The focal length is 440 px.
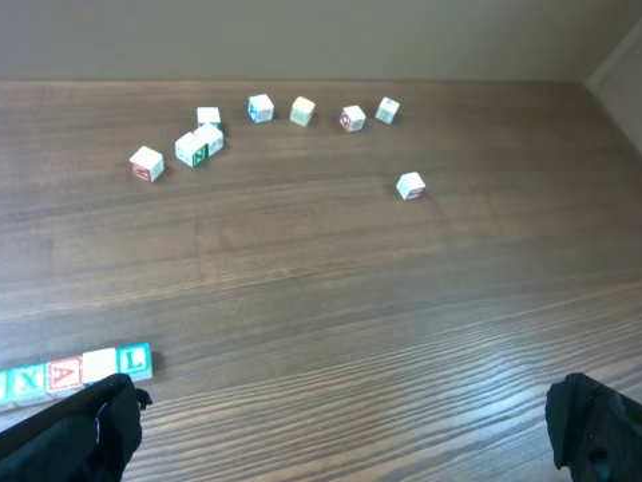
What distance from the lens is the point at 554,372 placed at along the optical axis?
578 mm

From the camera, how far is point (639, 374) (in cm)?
60.6

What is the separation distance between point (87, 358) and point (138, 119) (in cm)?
36.3

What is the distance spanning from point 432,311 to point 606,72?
0.781 m

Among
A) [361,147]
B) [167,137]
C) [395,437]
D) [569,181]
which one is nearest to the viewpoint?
[395,437]

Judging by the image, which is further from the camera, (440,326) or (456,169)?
(456,169)

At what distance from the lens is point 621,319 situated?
652mm

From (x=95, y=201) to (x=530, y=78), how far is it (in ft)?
2.942

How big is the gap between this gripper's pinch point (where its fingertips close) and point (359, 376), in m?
0.449

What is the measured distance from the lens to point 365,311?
569mm

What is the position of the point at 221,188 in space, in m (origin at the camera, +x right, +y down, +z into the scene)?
(-0.140, -0.075, 0.625)

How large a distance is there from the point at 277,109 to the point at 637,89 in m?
0.783

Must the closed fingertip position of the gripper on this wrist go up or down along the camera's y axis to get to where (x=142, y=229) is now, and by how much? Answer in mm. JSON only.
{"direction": "up", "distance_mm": 48}

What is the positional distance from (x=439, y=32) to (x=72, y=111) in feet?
2.009

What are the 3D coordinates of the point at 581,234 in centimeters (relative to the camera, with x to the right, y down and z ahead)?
(45.7, -1.1, 72.8)

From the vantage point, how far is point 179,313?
0.520 metres

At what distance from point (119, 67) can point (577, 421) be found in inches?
29.55

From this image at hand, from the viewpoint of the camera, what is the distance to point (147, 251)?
55.4cm

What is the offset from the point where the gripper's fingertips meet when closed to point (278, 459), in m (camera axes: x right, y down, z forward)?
(-0.050, 0.198, 0.366)

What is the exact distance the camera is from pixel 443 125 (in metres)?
0.799

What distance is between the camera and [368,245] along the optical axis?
2.047 feet

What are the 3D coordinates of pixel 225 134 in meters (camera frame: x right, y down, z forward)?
(-0.145, -0.163, 0.677)

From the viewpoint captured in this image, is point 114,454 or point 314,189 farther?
point 314,189

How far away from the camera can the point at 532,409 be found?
0.544m

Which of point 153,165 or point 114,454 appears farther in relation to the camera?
point 153,165

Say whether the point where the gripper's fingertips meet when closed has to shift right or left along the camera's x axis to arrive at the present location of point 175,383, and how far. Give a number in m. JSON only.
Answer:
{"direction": "left", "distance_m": 0.162}

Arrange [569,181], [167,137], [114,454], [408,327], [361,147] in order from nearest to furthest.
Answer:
[114,454] < [408,327] < [167,137] < [361,147] < [569,181]
